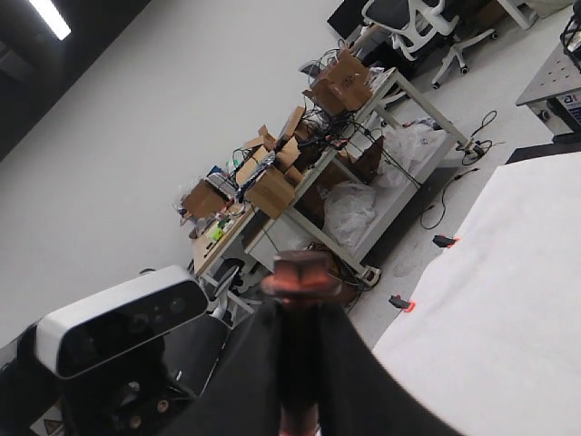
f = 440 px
Q1. is the cardboard box at pixel [270, 193] thinner than 0.11 m across
Write 1 for yes and 0 for no.
A1. 0

Q2. which is nearer, the cardboard box at pixel [270, 193] or the white cloth at pixel [485, 351]
A2. white cloth

